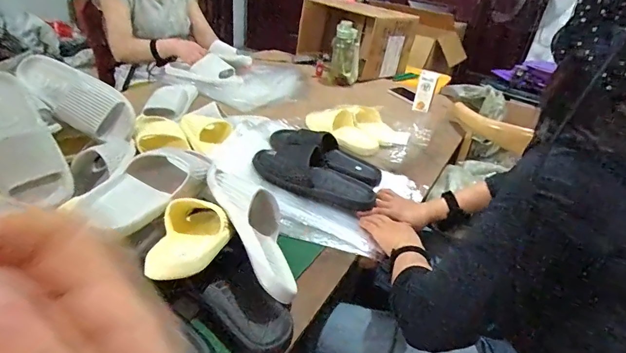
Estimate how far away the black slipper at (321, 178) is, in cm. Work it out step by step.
Edges: (255, 153), (375, 201)
Actual size parallel to the image plane ≈ 27.6 cm
Size in pixels = sqrt((375 - 255)^2 + (201 - 153)^2) = 129 px
Focal length ≈ 380 px
Depth = focal length * actual size / size in pixels = 380 * 27.6 / 129 = 81.3 cm
